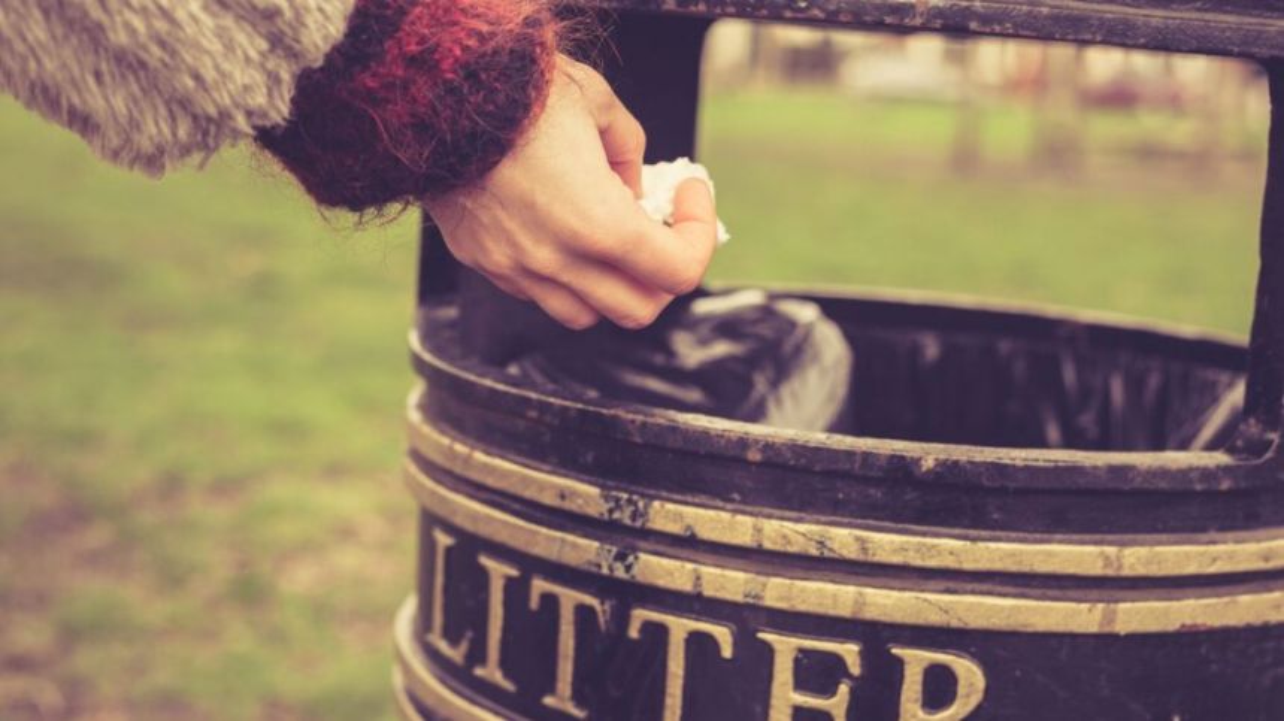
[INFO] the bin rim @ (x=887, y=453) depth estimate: 4.0 feet
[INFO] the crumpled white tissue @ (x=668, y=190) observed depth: 4.1 feet
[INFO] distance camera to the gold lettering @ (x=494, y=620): 4.4 feet
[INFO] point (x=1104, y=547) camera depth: 4.0 feet
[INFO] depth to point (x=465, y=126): 3.7 feet
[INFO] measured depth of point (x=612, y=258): 3.9 feet
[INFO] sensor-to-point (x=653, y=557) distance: 4.1 feet
